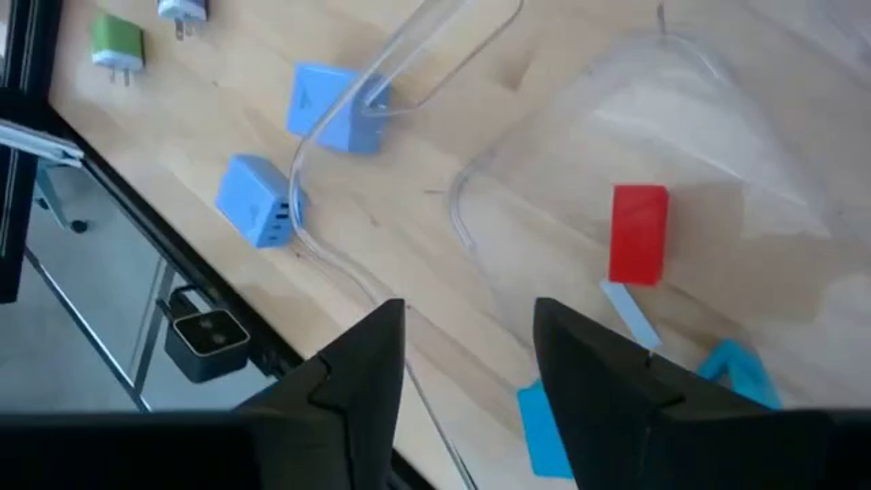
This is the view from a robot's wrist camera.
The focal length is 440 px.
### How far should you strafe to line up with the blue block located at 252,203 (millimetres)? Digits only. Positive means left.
137

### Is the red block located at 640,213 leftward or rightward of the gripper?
right

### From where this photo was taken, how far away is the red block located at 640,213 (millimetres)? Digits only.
164

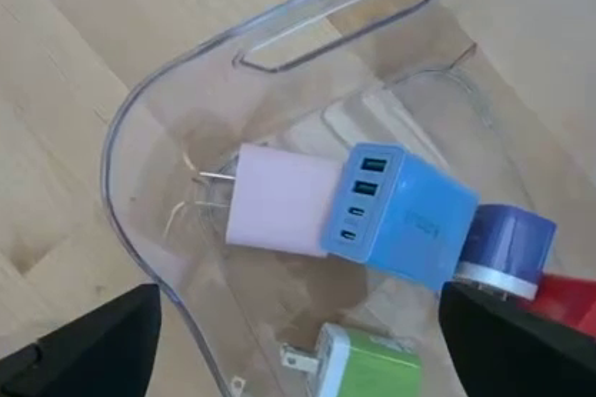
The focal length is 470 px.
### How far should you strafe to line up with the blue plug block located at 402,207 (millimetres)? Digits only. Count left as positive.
-41

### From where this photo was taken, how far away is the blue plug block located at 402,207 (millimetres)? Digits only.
172

